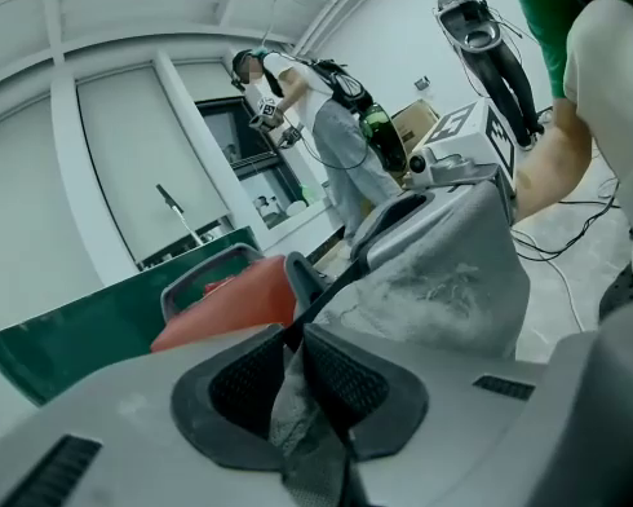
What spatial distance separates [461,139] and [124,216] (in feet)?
5.372

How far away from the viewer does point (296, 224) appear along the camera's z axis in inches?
63.13

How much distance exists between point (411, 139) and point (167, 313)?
1.437m

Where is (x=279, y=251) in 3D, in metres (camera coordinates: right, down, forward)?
(-0.277, -0.012, 1.456)

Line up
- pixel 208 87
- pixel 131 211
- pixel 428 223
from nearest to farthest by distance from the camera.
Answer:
pixel 428 223 → pixel 131 211 → pixel 208 87

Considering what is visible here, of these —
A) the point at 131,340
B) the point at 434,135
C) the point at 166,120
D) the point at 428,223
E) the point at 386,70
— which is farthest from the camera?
the point at 386,70

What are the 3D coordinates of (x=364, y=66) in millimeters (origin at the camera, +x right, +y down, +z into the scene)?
(758, -2528, 1978)

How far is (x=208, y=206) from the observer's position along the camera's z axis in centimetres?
134.0

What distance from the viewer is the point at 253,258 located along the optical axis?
245 mm

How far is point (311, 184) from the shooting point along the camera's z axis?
6.096 feet

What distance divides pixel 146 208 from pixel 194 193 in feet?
1.240

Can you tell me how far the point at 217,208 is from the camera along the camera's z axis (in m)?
1.383

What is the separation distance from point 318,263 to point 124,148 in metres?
1.830

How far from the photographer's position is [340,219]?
1.936m

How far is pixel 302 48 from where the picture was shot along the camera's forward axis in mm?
1925

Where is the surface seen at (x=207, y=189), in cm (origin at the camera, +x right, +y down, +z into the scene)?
(-86.3, -50.0, 134.3)

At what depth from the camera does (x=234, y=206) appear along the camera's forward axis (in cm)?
137.7

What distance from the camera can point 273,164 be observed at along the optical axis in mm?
1898

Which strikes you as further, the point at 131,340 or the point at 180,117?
the point at 180,117

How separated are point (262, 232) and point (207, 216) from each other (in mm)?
451

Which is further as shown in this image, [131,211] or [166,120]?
[166,120]

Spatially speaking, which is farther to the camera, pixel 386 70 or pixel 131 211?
pixel 386 70

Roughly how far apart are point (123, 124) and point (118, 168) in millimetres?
432
